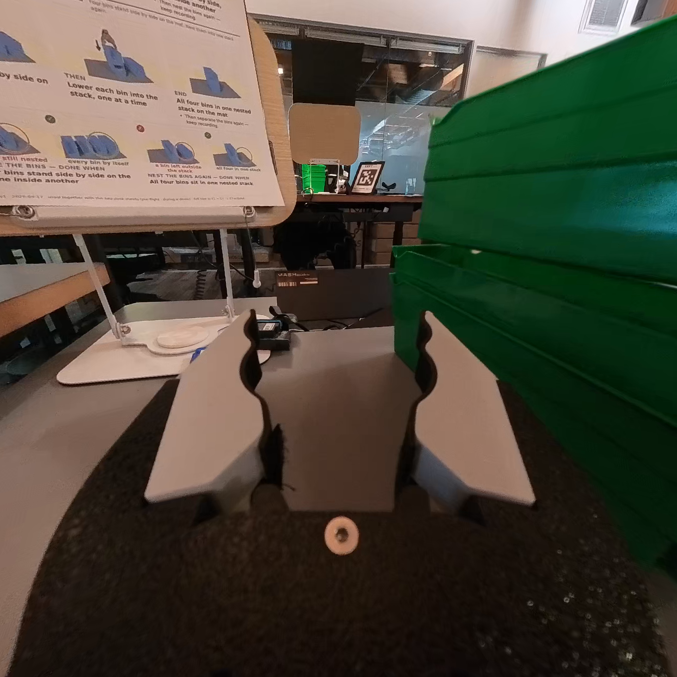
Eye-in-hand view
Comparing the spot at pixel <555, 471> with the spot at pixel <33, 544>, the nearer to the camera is the spot at pixel <555, 471>.
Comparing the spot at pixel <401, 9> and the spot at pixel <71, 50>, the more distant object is the spot at pixel <401, 9>.
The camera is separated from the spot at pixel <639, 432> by 123 millimetres.
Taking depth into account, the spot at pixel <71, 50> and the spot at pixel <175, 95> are 81 millimetres apart.
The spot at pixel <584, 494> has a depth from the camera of 60 millimetres.
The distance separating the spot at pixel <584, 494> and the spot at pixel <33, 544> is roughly 263 millimetres.
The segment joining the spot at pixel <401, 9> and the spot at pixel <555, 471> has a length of 4462 millimetres.
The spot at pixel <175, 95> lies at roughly 299 millimetres from the camera.
